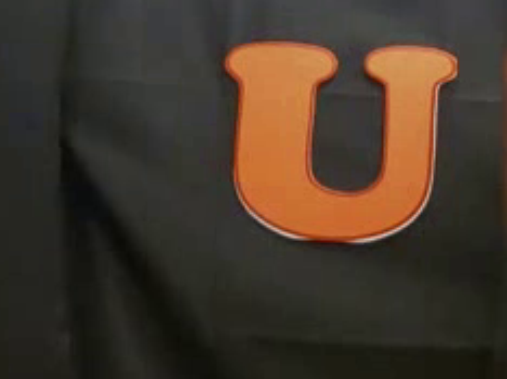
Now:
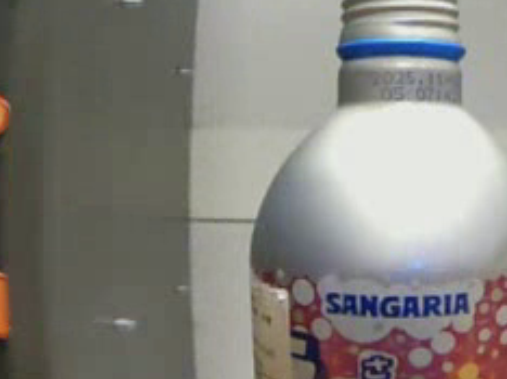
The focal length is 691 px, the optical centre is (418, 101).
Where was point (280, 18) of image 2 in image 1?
out of view
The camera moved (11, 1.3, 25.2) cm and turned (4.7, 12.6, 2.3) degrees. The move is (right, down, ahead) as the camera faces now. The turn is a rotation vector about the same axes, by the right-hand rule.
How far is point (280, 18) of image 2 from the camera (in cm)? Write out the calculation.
In image 1: out of view, so can't triangulate
Depth by eye ≈ 50.4 cm
